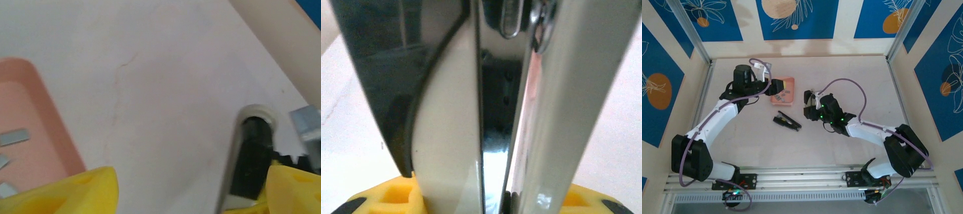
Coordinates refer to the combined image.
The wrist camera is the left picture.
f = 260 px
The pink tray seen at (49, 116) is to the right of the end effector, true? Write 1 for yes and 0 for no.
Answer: 0
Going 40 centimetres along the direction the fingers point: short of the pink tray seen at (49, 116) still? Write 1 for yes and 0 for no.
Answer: 0
